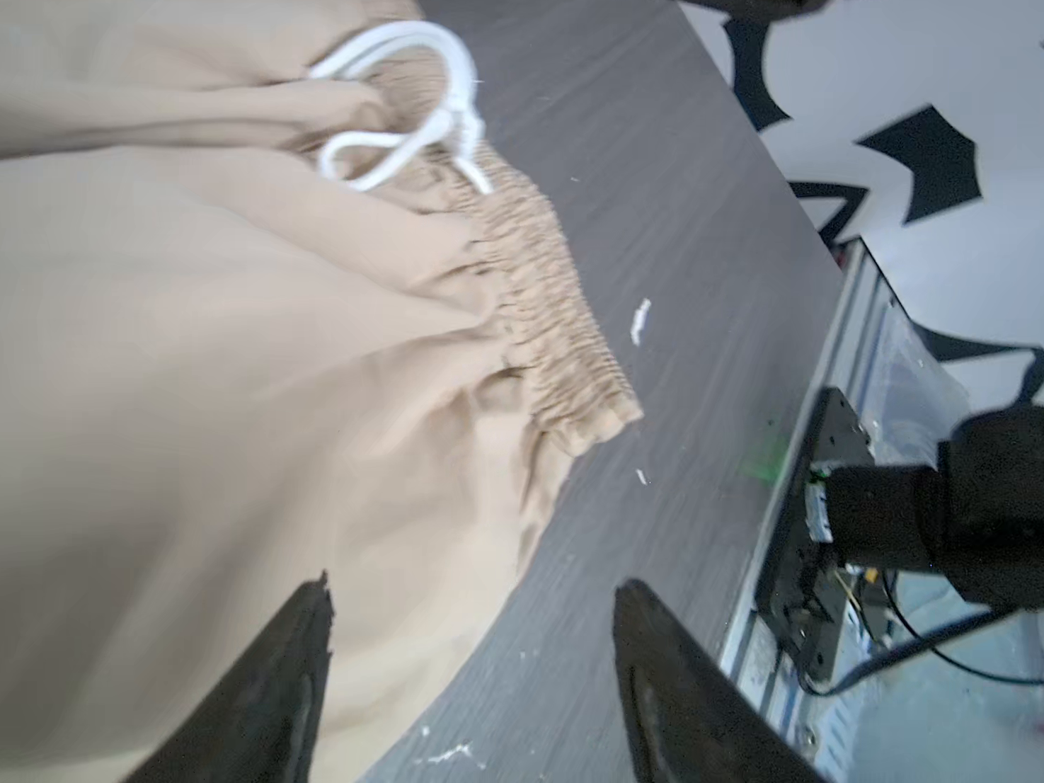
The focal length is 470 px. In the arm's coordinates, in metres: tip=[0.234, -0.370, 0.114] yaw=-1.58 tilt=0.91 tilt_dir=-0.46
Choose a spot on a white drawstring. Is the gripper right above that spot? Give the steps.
White drawstring: pixel (453, 126)
Spot straight below the gripper: (344, 575)
Gap right in the picture ≈ 0.024 m
Gap up in the picture ≈ 0.159 m
Picture right, in the arm's axes = (cos(yaw), sin(yaw)) = (cos(-1.58), sin(-1.58)) = (-0.009, -1.000)
Picture up, in the arm's axes = (-sin(yaw), cos(yaw)) = (1.000, -0.009)
Move = gap right * picture right + gap up * picture up = 0.024 * (-0.009, -1.000) + 0.159 * (1.000, -0.009) = (0.159, -0.025) m
Target = tip + move = (0.234, -0.370) + (0.159, -0.025) = (0.393, -0.395) m
Length of the move = sqrt(0.159^2 + (-0.025)^2) = 0.161 m
Lined up (within 0.02 m)? 0.161 >= 0.02, so no
